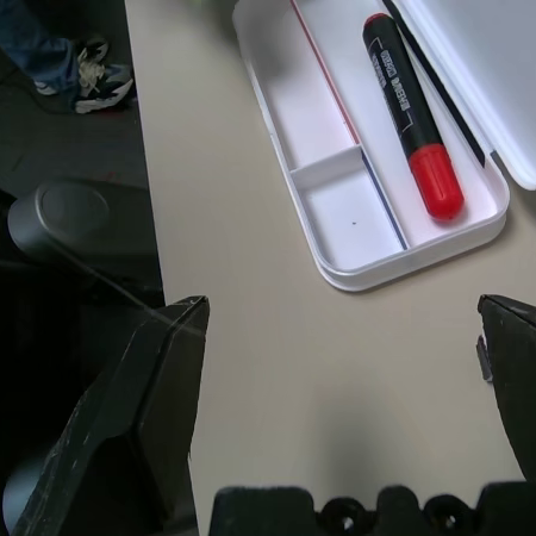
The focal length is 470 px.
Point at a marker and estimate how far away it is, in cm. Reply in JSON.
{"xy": [425, 151], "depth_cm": 20.9}
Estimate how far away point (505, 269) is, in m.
0.197
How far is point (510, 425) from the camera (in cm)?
10.3
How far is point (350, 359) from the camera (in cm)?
19.4
